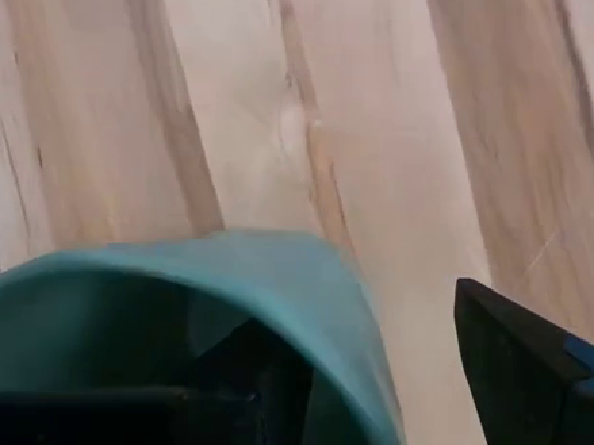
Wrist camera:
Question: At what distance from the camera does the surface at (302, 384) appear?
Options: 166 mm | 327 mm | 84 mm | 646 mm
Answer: 84 mm

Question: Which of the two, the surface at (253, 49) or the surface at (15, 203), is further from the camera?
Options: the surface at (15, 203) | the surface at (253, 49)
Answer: the surface at (15, 203)

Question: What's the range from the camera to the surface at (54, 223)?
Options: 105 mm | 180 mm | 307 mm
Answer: 180 mm

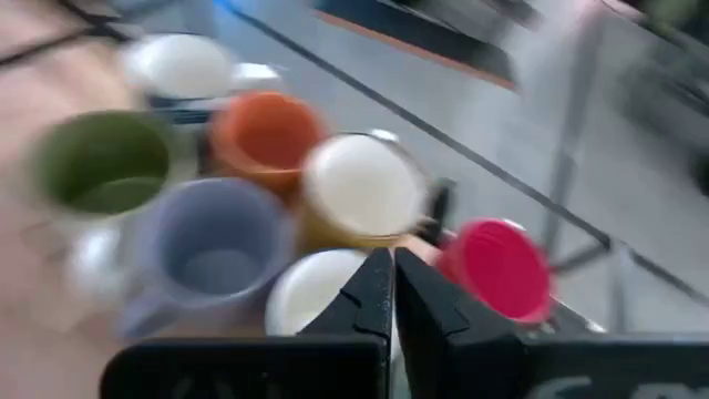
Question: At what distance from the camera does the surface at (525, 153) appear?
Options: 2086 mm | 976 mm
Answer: 2086 mm

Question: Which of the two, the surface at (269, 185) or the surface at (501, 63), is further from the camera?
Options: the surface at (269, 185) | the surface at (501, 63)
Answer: the surface at (501, 63)

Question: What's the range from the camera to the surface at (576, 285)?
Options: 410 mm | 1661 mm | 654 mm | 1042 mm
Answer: 1661 mm

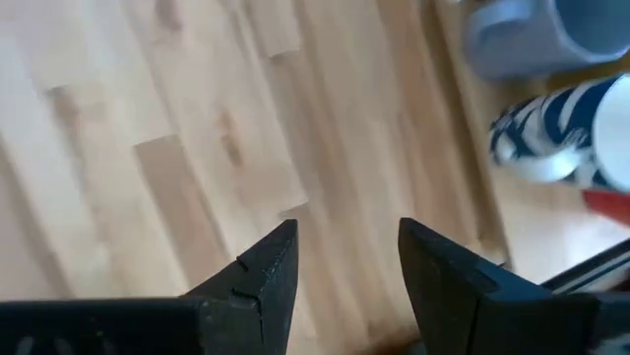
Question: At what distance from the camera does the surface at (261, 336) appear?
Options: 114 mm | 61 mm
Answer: 61 mm

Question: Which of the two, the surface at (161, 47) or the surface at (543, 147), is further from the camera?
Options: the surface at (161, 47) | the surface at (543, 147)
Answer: the surface at (161, 47)

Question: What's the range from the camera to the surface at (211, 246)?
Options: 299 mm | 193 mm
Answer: 299 mm

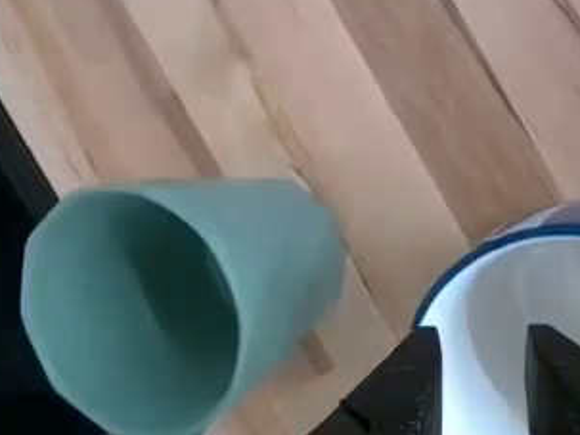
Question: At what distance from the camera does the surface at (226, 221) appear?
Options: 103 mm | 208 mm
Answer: 208 mm

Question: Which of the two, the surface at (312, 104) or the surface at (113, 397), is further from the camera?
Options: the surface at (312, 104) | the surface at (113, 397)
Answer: the surface at (312, 104)

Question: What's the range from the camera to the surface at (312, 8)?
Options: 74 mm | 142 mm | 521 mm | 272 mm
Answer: 272 mm

